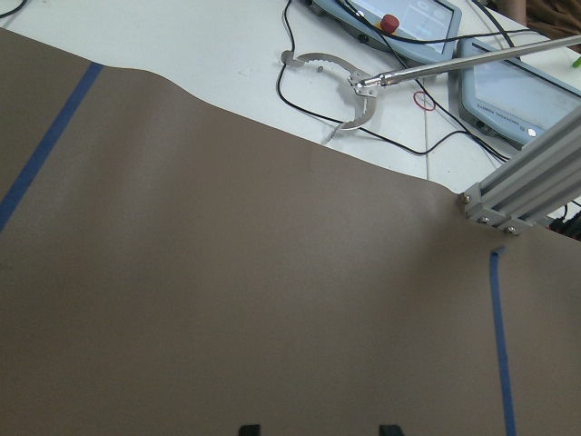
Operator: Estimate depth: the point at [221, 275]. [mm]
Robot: 307
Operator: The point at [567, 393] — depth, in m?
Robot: 0.365
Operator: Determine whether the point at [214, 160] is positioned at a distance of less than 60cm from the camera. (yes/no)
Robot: Yes
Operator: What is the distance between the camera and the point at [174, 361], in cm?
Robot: 26.8
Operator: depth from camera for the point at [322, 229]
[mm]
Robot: 359
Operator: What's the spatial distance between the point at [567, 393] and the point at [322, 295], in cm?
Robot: 23.8
